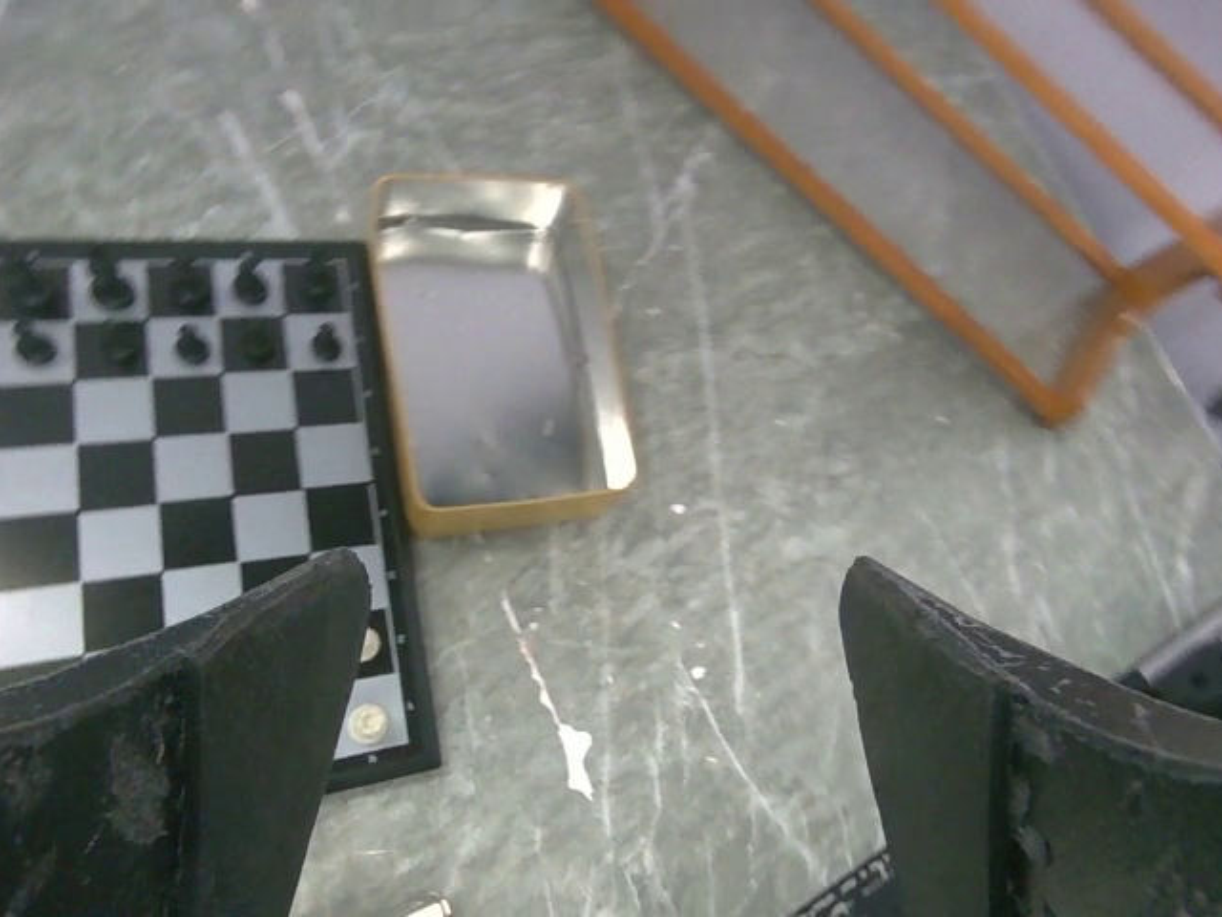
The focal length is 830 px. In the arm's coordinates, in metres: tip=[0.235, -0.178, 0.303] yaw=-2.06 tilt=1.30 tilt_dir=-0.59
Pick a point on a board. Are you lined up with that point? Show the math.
Board: at (111, 447)
Where the gripper would land if it went straight down: (417, 711)
Error right in the image ≈ -0.152 m
Error up in the image ≈ 0.108 m
Image right, in the arm's axes = (cos(yaw), sin(yaw)) = (cos(-2.06), sin(-2.06)) = (-0.470, -0.883)
Image up, in the arm's axes = (-sin(yaw), cos(yaw)) = (0.883, -0.470)
Move = error right · image right + error up · image up = -0.152 · (-0.470, -0.883) + 0.108 · (0.883, -0.470) = (0.167, 0.083) m
New position = tip + move = (0.235, -0.178) + (0.167, 0.083) = (0.402, -0.095) m
Distance to move = √(0.167² + 0.083²) = 0.186 m
Lined up (within 0.02 m)? 0.186 ≥ 0.02, so no
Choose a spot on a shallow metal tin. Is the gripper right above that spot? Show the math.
Shallow metal tin: at (516, 457)
Where the gripper would land if it went straight down: (417, 711)
Error right in the image ≈ 0.040 m
Error up in the image ≈ 0.140 m
Image right, in the arm's axes = (cos(yaw), sin(yaw)) = (cos(-2.06), sin(-2.06)) = (-0.470, -0.883)
Image up, in the arm's axes = (-sin(yaw), cos(yaw)) = (0.883, -0.470)
Move = error right · image right + error up · image up = 0.040 · (-0.470, -0.883) + 0.140 · (0.883, -0.470) = (0.105, -0.101) m
New position = tip + move = (0.235, -0.178) + (0.105, -0.101) = (0.340, -0.279) m
Distance to move = √(0.105² + (-0.101)²) = 0.146 m
Lined up (within 0.02 m)? 0.146 ≥ 0.02, so no
